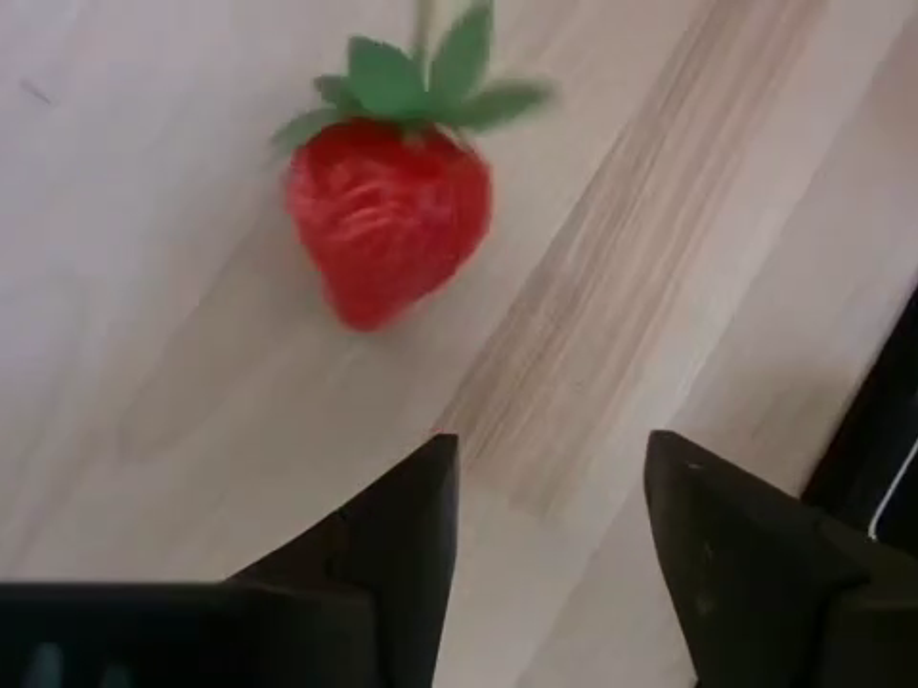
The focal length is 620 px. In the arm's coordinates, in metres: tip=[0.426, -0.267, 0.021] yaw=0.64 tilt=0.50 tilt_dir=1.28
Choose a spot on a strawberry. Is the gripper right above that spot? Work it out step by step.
Strawberry: at (389, 215)
Spot straight below the gripper: (508, 446)
Gap right in the picture ≈ -0.029 m
Gap up in the picture ≈ 0.039 m
Picture right, in the arm's axes = (cos(yaw), sin(yaw)) = (cos(0.64), sin(0.64)) = (0.802, 0.597)
Picture up, in the arm's axes = (-sin(yaw), cos(yaw)) = (-0.597, 0.802)
Move = gap right · picture right + gap up · picture up = -0.029 · (0.802, 0.597) + 0.039 · (-0.597, 0.802) = (-0.047, 0.014) m
Target = tip + move = (0.426, -0.267) + (-0.047, 0.014) = (0.379, -0.253) m
Length of the move = √((-0.047)² + 0.014²) = 0.049 m
Lined up (within 0.02 m)? 0.049 ≥ 0.02, so no
